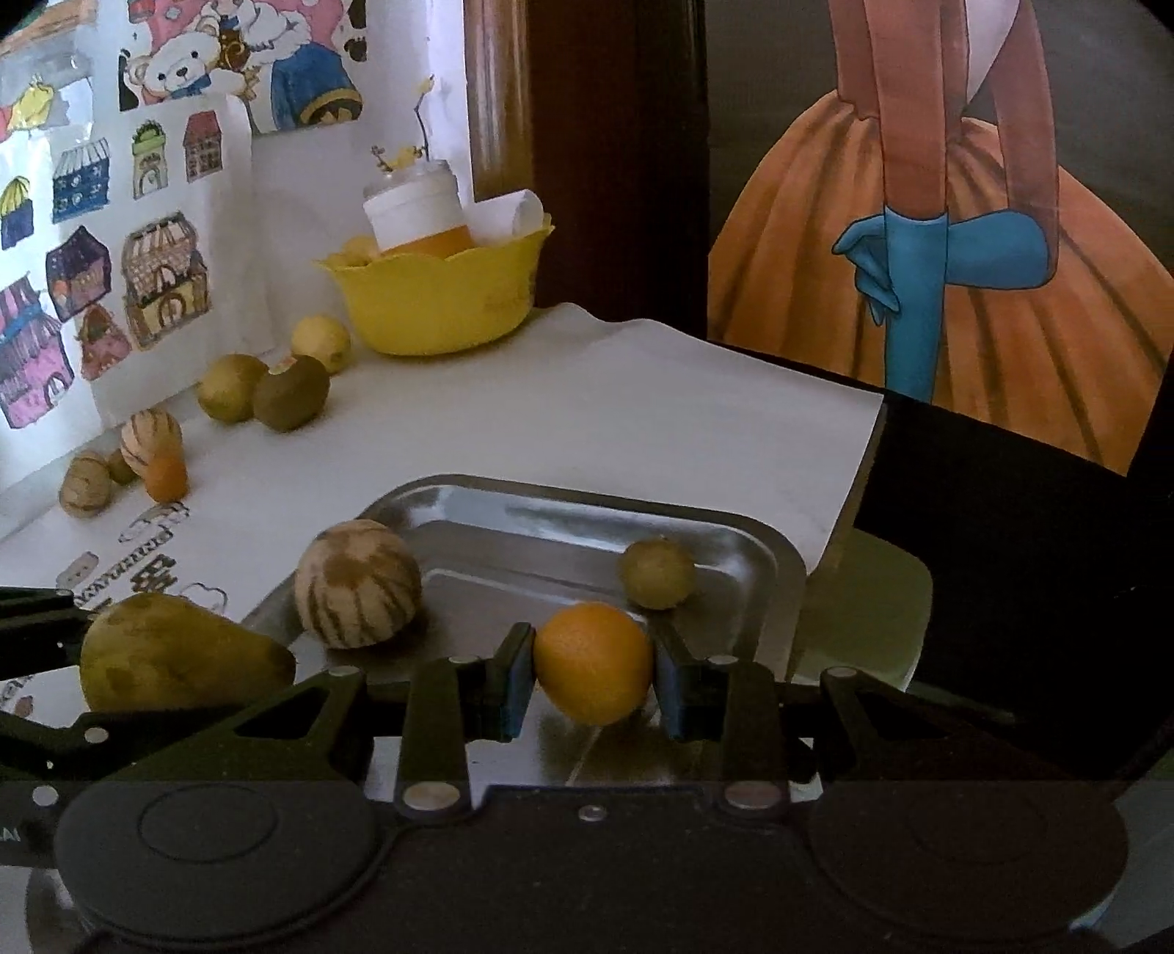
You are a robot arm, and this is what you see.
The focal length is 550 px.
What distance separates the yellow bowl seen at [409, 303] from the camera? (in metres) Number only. 0.385
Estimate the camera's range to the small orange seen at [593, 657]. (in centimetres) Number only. 12.7
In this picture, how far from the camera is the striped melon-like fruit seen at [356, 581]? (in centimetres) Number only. 18.1
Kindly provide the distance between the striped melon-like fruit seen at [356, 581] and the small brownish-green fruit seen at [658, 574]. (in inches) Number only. 4.2
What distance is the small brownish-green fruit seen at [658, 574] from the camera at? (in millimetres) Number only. 190
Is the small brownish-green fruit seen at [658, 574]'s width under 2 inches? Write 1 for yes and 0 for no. 1
